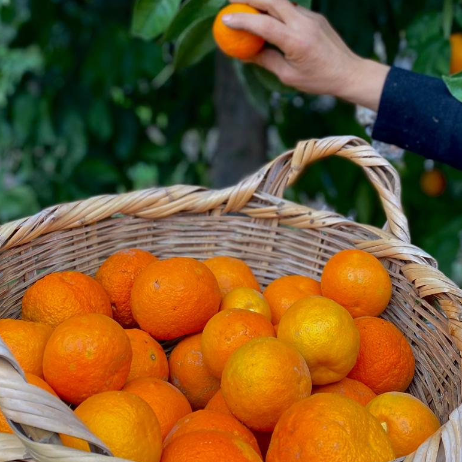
Depth check: which is nearer the camera, the point at 298,22 or the orange fruit located at 326,438? -> orange fruit located at 326,438
Depth check: which is nearer the camera, the point at 45,254 or the point at 239,372? -> point at 239,372
Please give distance of the orange fruit located at 326,438 from the point at 239,372. Use centimetres. -> 9.4
Depth estimate for the point at 342,426, please. Use centimetres. -> 82.5
Using depth, how far is the point at 298,22 from the point at 45,254? Use centimetres. -> 31.6
